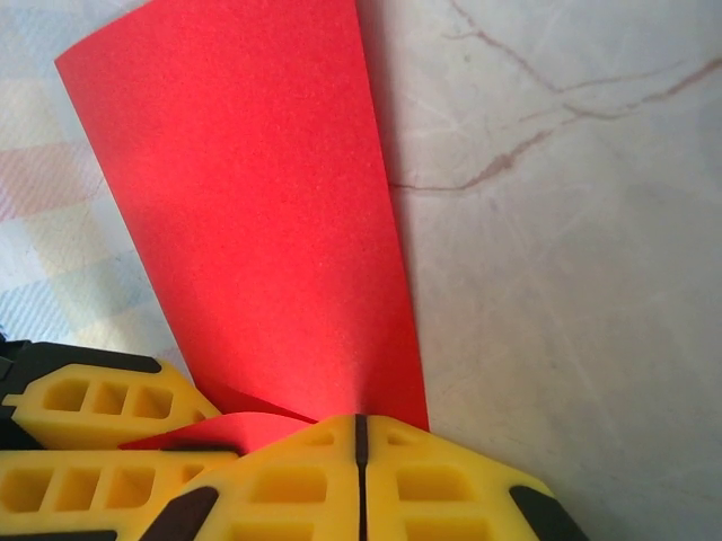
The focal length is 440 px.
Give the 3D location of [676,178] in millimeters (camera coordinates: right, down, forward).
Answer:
(32, -9, 43)

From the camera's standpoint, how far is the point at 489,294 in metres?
0.063

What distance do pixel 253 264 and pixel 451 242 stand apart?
0.166 feet

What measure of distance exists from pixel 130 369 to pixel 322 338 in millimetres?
81

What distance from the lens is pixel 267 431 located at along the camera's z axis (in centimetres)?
12.2

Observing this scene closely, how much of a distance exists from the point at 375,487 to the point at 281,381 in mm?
52

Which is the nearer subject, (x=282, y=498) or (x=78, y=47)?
(x=282, y=498)

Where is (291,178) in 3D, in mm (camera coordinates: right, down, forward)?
(-11, -17, 79)

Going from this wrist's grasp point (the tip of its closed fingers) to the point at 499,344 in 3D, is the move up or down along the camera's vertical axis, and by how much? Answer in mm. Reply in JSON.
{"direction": "up", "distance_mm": 25}

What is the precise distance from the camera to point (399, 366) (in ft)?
0.261

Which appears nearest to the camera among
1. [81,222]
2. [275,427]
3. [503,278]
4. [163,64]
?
[503,278]

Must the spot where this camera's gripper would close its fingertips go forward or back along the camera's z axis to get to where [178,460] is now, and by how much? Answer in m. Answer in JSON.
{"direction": "forward", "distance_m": 0.030}

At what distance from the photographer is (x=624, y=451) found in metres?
0.057

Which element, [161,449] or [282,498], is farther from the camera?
[161,449]

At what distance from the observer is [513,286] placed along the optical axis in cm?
6.0

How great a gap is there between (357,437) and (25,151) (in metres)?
0.205

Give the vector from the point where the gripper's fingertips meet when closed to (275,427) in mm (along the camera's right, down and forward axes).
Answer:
(-23, 7, 27)

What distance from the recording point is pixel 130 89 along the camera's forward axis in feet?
0.337

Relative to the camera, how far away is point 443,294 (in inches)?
2.68

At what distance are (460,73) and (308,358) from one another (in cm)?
6.6

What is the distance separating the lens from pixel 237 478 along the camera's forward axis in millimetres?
65

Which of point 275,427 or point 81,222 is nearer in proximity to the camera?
point 275,427

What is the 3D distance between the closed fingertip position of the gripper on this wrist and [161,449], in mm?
67

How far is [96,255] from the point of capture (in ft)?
0.589

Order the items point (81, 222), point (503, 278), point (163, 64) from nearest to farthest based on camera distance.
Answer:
point (503, 278) < point (163, 64) < point (81, 222)

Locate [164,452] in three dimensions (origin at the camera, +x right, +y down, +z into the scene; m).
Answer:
(-0.053, 0.050, 0.123)

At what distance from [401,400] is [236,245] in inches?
1.95
